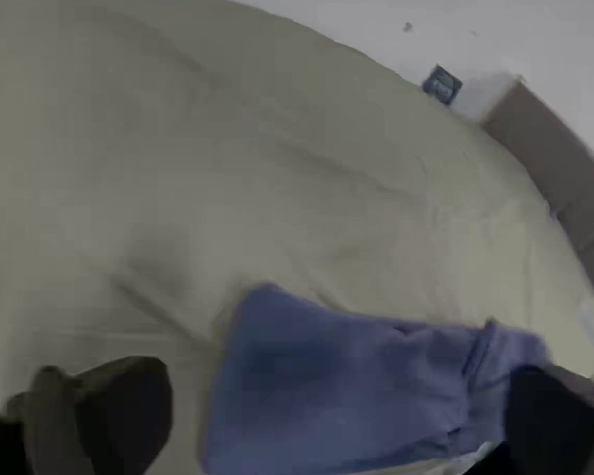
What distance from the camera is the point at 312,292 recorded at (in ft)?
0.805

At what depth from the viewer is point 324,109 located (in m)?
0.458

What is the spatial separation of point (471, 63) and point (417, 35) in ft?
1.003

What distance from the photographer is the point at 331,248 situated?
281mm

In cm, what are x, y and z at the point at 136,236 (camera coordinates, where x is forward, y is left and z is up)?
(20.4, 12.0, 0.0)

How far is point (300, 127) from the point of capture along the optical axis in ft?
1.253

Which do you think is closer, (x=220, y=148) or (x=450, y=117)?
(x=220, y=148)

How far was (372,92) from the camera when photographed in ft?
2.153

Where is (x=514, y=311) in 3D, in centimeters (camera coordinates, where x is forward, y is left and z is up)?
(37.2, -33.4, -12.1)

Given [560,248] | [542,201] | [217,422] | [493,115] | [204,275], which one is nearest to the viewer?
[217,422]

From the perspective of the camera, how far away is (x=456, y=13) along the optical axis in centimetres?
83.7

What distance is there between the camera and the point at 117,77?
0.285 m

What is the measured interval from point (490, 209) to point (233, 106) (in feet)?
1.783

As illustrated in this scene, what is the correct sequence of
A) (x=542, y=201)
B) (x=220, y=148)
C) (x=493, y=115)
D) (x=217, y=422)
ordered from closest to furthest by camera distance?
(x=217, y=422) → (x=220, y=148) → (x=542, y=201) → (x=493, y=115)

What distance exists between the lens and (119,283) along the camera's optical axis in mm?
181

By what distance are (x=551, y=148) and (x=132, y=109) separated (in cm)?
127.9

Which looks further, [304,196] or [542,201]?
[542,201]

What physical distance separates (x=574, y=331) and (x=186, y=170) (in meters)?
0.778

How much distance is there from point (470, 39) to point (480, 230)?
1.025m

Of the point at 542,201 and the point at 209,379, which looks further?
the point at 542,201

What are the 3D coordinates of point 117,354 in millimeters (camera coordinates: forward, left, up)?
(159, 115, -73)

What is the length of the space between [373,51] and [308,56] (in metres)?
0.549

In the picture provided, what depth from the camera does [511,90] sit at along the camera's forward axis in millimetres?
1018
